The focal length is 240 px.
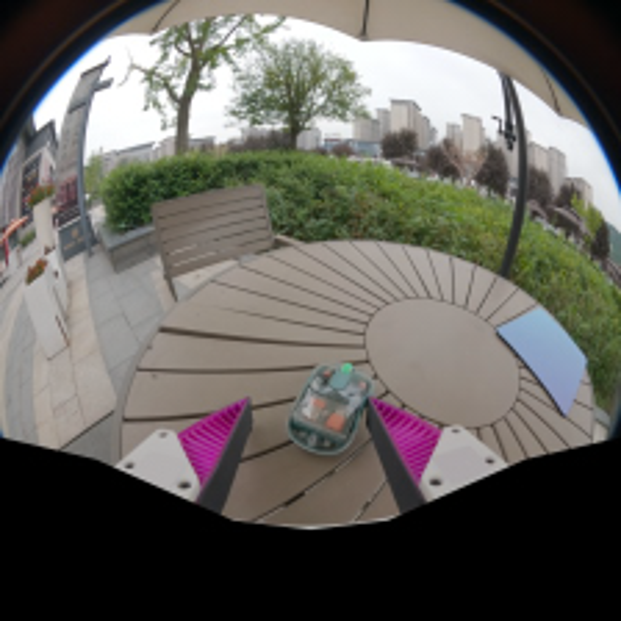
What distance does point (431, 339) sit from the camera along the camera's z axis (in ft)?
0.969

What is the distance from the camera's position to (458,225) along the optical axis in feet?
4.455

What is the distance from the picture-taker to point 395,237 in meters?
1.725

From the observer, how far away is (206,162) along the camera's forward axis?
2.623 metres

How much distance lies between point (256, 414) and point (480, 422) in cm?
22.7

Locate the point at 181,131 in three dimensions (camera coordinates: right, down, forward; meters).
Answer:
(-2.307, -3.175, 2.920)

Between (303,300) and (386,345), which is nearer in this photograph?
(386,345)

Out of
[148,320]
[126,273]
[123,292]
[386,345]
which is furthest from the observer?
[126,273]

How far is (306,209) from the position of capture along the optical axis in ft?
7.404

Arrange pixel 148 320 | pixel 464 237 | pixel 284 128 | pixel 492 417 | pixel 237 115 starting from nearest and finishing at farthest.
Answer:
1. pixel 492 417
2. pixel 464 237
3. pixel 148 320
4. pixel 237 115
5. pixel 284 128

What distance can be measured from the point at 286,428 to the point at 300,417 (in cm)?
2.8

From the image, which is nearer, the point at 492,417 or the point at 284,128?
the point at 492,417

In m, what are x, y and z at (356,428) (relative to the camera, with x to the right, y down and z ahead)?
(0.035, 0.092, 0.170)

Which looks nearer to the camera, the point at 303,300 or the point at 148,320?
the point at 303,300

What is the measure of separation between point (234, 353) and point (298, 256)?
29.4 centimetres

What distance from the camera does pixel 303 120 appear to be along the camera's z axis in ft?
15.232

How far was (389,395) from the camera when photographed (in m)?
0.224

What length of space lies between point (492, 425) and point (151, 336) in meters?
0.427

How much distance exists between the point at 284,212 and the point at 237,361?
2.243m

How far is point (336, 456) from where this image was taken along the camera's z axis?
0.555 feet

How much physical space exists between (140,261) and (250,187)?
7.351 ft

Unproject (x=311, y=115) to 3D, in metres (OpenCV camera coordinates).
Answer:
(0.026, -4.841, 4.565)

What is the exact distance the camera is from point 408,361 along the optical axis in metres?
0.262
